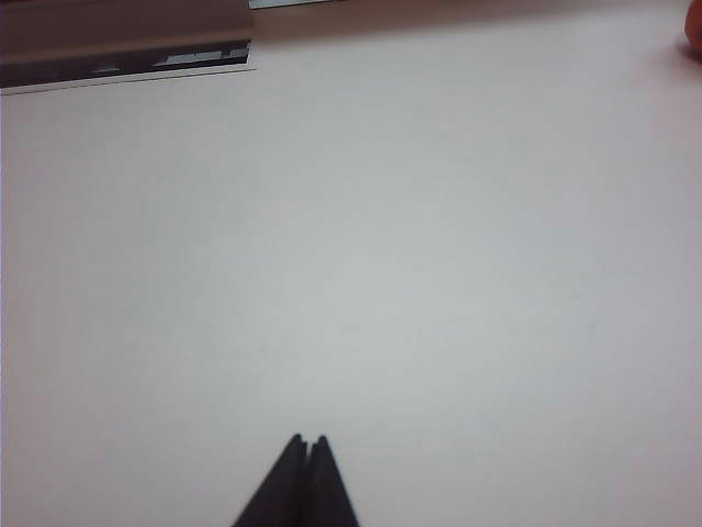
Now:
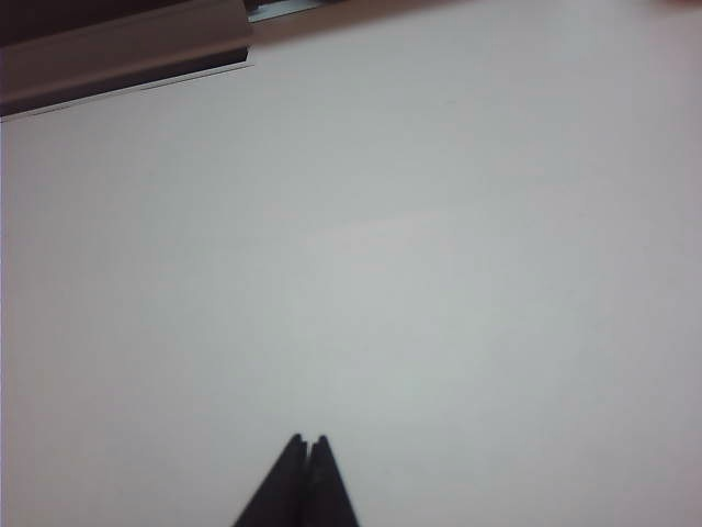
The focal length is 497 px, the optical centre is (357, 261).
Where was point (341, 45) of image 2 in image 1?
[351, 58]
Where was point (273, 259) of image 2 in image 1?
[278, 331]
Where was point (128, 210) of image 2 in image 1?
[122, 243]
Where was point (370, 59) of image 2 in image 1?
[381, 84]
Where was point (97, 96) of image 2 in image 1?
[83, 80]
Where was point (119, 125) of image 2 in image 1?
[109, 126]
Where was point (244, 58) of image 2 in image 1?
[244, 58]
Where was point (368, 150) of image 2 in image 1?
[377, 205]
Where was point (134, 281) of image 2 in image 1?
[130, 338]
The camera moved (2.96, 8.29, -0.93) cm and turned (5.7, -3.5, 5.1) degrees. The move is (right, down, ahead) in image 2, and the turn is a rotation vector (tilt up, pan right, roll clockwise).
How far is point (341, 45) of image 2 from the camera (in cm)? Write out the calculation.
In image 1: (351, 58)
Lens distortion: small
With the camera's turn undone = (351, 58) rotated by (-5.7, 3.5, -5.1) degrees = (366, 114)
Parallax in y = 114 - 45 = 69 px
Pixels from centre = 114 - 261 = -147 px
Depth = (focal length * move down - pixels from centre * move ahead) / parallax = (497 * 8.29 - (-147) * (-0.93)) / 69 = (4120.13 - 136.71) / 69 = 3983.42 / 69 = 57.7 cm
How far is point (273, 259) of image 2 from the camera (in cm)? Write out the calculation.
In image 1: (278, 331)
Lens distortion: small
With the camera's turn undone = (278, 331) rotated by (-5.7, 3.5, -5.1) degrees = (316, 387)
Parallax in y = 387 - 259 = 128 px
Pixels from centre = 387 - 261 = 126 px
Depth = (focal length * move down - pixels from centre * move ahead) / parallax = (497 * 8.29 - 126 * (-0.93)) / 128 = (4120.13 - (-117.18)) / 128 = 4237.31 / 128 = 33.1 cm
